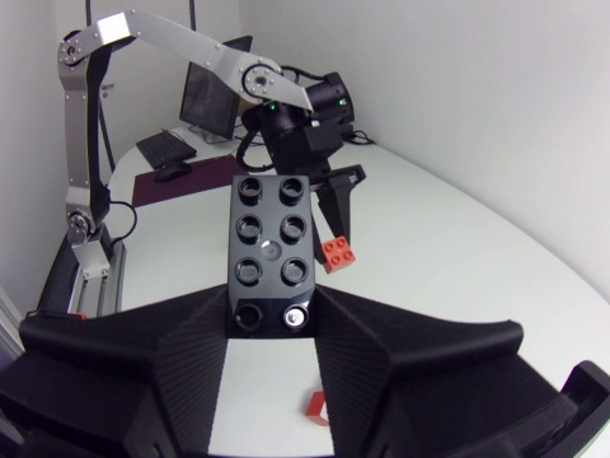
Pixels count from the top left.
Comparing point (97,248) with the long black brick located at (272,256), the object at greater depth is point (97,248).
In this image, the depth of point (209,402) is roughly 0.071 m.
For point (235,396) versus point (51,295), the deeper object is point (51,295).
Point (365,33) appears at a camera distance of 0.900 m.
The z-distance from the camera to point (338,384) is 0.072 m.
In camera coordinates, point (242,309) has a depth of 0.098 m.
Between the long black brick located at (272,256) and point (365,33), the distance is 1.115 m.
